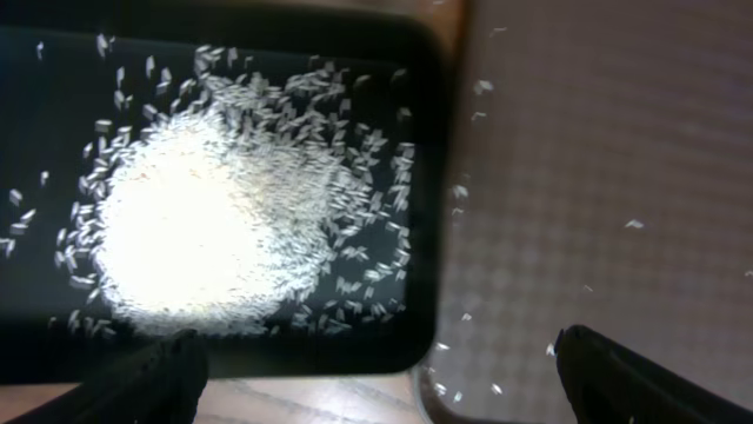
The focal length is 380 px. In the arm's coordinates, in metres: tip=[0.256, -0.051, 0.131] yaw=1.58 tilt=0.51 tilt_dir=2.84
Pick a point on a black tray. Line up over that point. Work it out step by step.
Black tray: at (286, 33)
Going straight down, the gripper lands at: (338, 274)
Error right in the image ≈ -0.033 m
Error up in the image ≈ 0.135 m
Image right, in the arm's axes = (cos(yaw), sin(yaw)) = (cos(1.58), sin(1.58)) = (-0.009, 1.000)
Image up, in the arm's axes = (-sin(yaw), cos(yaw)) = (-1.000, -0.009)
Move = error right · image right + error up · image up = -0.033 · (-0.009, 1.000) + 0.135 · (-1.000, -0.009) = (-0.135, -0.034) m
Goal = tip + move = (0.256, -0.051) + (-0.135, -0.034) = (0.121, -0.085) m
Length of the move = √((-0.135)² + (-0.034)²) = 0.139 m
Lined up already (within 0.02 m)? 0.139 ≥ 0.02, so no
